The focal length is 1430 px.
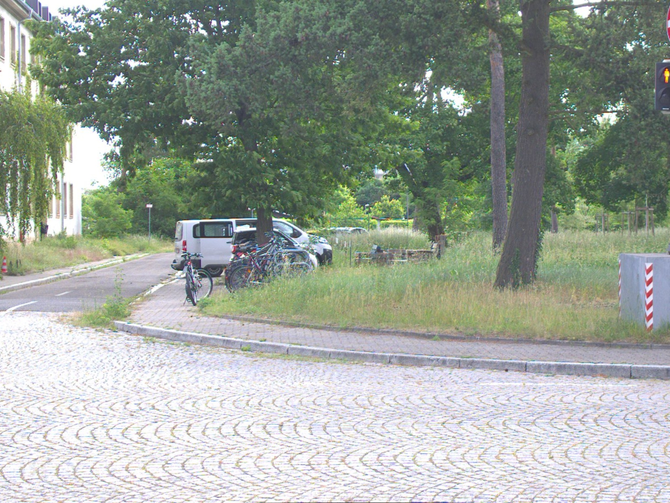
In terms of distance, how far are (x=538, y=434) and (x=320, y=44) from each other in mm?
11086

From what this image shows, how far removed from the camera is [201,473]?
8871 millimetres

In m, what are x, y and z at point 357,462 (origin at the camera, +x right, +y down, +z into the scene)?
(0.14, 1.34, 9.18)

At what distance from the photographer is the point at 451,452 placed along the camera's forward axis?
9.56 m

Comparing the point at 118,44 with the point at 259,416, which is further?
the point at 118,44

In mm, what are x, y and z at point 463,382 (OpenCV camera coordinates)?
(1273, 1284, 14170)

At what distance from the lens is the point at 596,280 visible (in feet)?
82.0

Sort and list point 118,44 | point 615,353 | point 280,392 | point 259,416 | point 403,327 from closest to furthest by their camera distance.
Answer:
point 259,416 < point 280,392 < point 615,353 < point 403,327 < point 118,44

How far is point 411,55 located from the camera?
69.5 ft

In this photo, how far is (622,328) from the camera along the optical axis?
58.2 ft

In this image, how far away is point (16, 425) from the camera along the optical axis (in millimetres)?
11002

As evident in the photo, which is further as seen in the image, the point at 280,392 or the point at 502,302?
the point at 502,302

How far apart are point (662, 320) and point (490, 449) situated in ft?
26.5

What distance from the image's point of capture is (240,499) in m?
8.08

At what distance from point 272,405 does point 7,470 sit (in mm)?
3357

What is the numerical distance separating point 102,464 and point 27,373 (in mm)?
6397

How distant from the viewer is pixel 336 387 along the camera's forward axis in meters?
13.6

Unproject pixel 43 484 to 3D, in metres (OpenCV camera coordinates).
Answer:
(-1.71, 1.36, 8.46)

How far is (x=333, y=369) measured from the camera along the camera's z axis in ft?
52.1

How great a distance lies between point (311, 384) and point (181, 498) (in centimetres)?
576

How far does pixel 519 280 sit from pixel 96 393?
13.5 meters

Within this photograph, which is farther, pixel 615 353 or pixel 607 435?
pixel 615 353

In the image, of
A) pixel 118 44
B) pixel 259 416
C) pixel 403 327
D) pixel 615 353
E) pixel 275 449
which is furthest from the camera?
pixel 118 44
